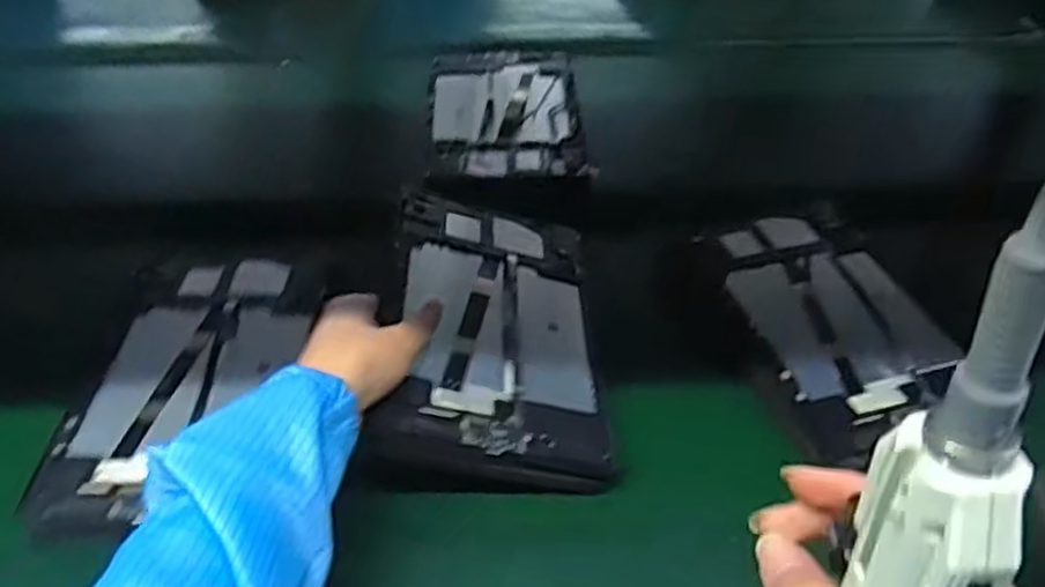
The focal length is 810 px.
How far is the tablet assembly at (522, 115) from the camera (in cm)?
82.1
